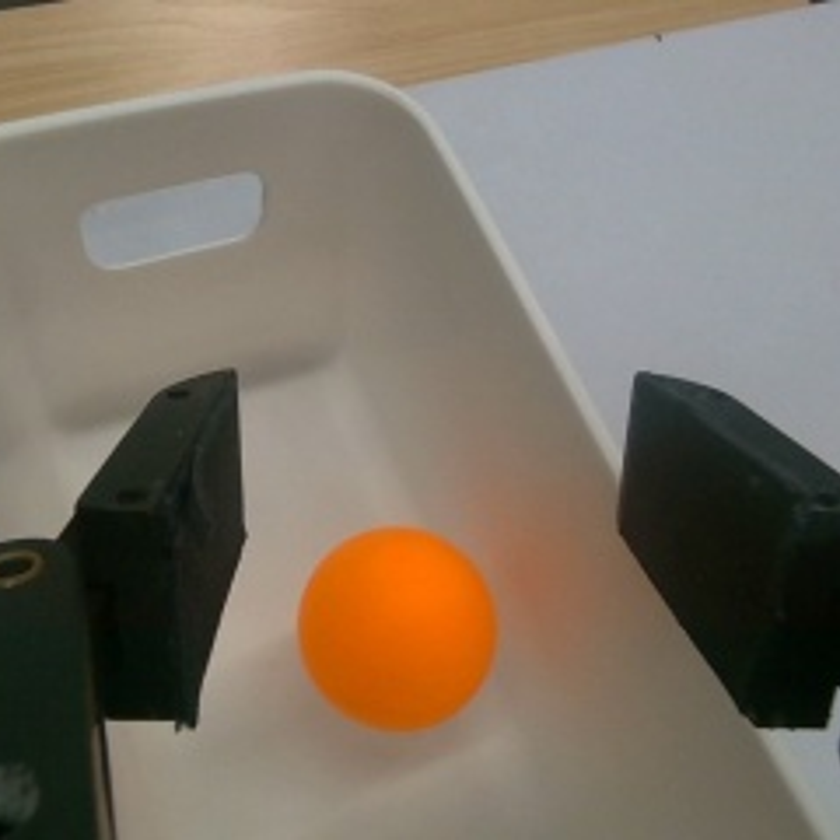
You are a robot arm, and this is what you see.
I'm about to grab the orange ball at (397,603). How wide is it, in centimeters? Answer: Approx. 4.4 cm.
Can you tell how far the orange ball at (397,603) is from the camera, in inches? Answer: Approx. 6.3 in.
